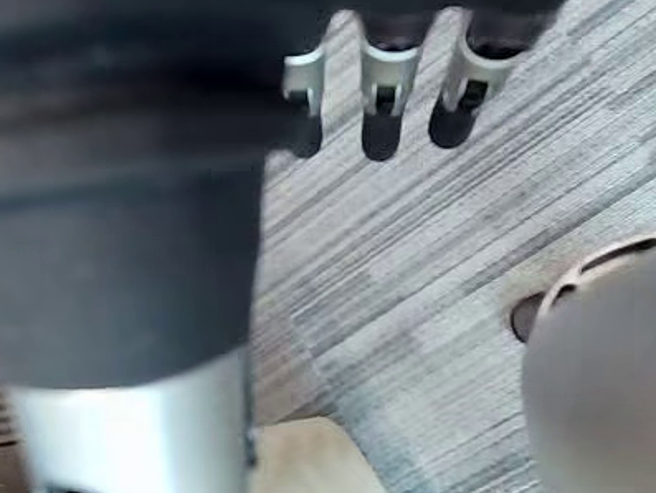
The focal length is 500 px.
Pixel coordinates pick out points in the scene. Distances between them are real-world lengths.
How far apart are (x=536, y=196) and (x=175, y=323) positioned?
0.60 metres

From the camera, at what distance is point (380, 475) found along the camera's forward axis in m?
0.58

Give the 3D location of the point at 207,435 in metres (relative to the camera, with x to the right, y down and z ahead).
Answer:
(-0.022, 0.035, 0.090)

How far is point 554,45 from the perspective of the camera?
0.62 meters

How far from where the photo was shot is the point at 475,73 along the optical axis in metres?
0.17

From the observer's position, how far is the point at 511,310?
57.9 cm

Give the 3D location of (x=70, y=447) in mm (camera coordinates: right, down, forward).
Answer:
(-46, 36, 85)

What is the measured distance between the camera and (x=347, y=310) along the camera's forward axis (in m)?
0.64

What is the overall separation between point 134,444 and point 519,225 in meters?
0.57

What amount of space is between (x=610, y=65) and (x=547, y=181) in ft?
0.49

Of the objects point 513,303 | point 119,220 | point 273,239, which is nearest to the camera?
point 119,220

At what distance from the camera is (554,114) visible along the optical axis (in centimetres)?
60.7

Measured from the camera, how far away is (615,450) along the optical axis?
0.17 metres

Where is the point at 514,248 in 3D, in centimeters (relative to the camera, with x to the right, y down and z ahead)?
(21.7, 0.3, 59.1)

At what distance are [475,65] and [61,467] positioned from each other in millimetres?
158

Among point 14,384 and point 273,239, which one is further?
point 273,239

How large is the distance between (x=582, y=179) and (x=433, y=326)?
0.24 meters

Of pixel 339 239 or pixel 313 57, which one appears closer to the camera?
pixel 313 57

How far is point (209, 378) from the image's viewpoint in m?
0.07

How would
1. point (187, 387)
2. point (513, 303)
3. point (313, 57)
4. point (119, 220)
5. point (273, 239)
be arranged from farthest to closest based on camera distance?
1. point (273, 239)
2. point (513, 303)
3. point (313, 57)
4. point (187, 387)
5. point (119, 220)

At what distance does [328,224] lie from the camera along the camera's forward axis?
2.196 feet

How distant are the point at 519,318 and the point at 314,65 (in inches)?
19.56

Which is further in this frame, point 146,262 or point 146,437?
point 146,437
